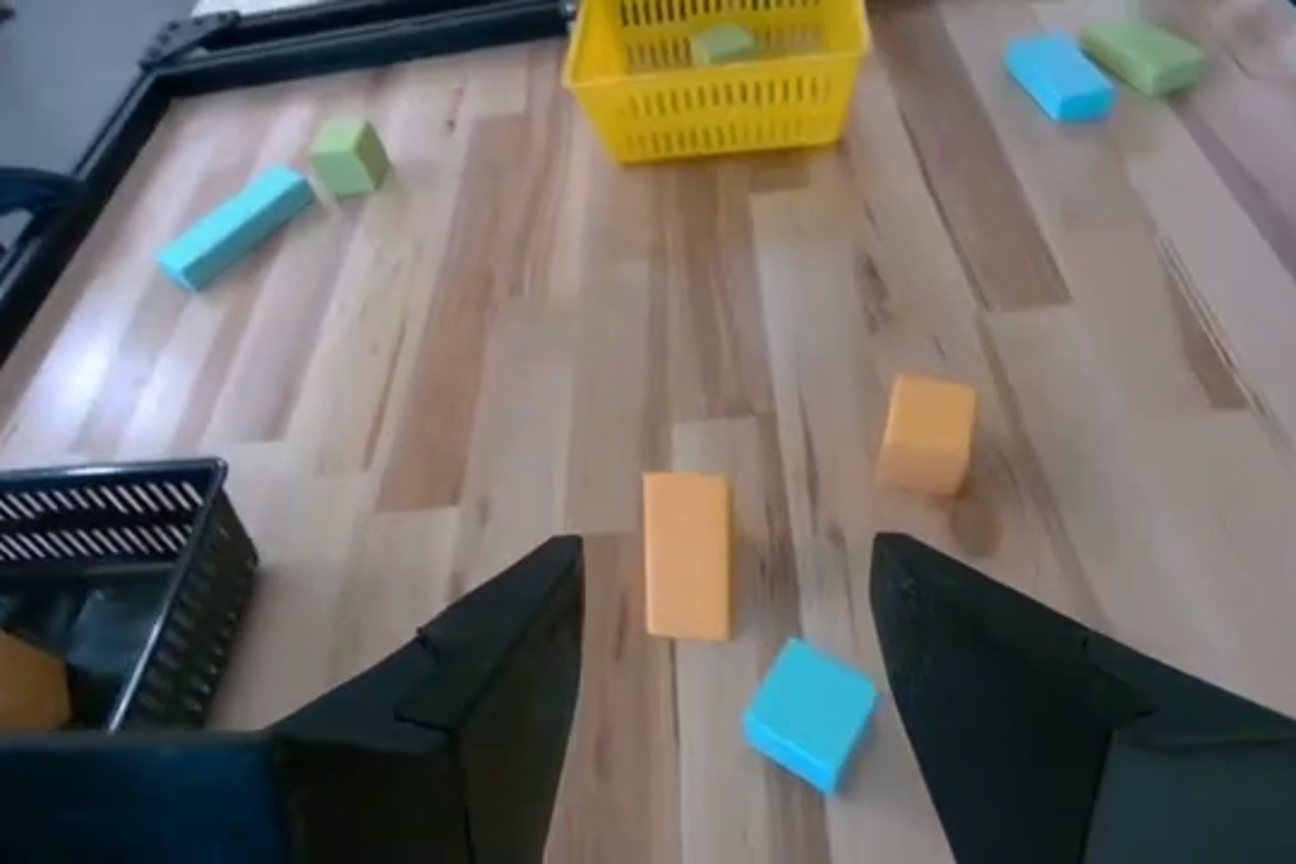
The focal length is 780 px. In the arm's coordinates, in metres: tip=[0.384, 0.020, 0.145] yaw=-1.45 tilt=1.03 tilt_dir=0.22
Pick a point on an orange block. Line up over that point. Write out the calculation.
Orange block: pixel (687, 500)
Spot straight below the gripper: (786, 827)
Error right in the image ~ -0.023 m
Error up in the image ~ 0.092 m
Image right, in the arm's axes = (cos(yaw), sin(yaw)) = (cos(-1.45), sin(-1.45)) = (0.121, -0.993)
Image up, in the arm's axes = (-sin(yaw), cos(yaw)) = (0.993, 0.121)
Move = error right * image right + error up * image up = -0.023 * (0.121, -0.993) + 0.092 * (0.993, 0.121) = (0.089, 0.034) m
Goal = tip + move = (0.384, 0.020) + (0.089, 0.034) = (0.473, 0.054) m
Length of the move = sqrt(0.089**2 + 0.034**2) = 0.095 m
Already lined up (within 0.02 m)? 0.095 >= 0.02, so no
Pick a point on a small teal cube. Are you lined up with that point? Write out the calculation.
Small teal cube: pixel (814, 704)
Spot straight below the gripper: (786, 827)
Error right in the image ~ 0.011 m
Error up in the image ~ 0.026 m
Image right, in the arm's axes = (cos(yaw), sin(yaw)) = (cos(-1.45), sin(-1.45)) = (0.121, -0.993)
Image up, in the arm's axes = (-sin(yaw), cos(yaw)) = (0.993, 0.121)
Move = error right * image right + error up * image up = 0.011 * (0.121, -0.993) + 0.026 * (0.993, 0.121) = (0.027, -0.008) m
Goal = tip + move = (0.384, 0.020) + (0.027, -0.008) = (0.411, 0.012) m
Length of the move = sqrt(0.027**2 + (-0.008)**2) = 0.028 m
Lined up (within 0.02 m)? 0.028 >= 0.02, so no
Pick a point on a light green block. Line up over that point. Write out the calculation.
Light green block: pixel (351, 159)
Spot straight below the gripper: (786, 827)
Error right in the image ~ -0.213 m
Error up in the image ~ 0.344 m
Image right, in the arm's axes = (cos(yaw), sin(yaw)) = (cos(-1.45), sin(-1.45)) = (0.121, -0.993)
Image up, in the arm's axes = (-sin(yaw), cos(yaw)) = (0.993, 0.121)
Move = error right * image right + error up * image up = -0.213 * (0.121, -0.993) + 0.344 * (0.993, 0.121) = (0.316, 0.253) m
Goal = tip + move = (0.384, 0.020) + (0.316, 0.253) = (0.700, 0.273) m
Length of the move = sqrt(0.316**2 + 0.253**2) = 0.405 m
Already lined up (within 0.02 m)? 0.405 >= 0.02, so no
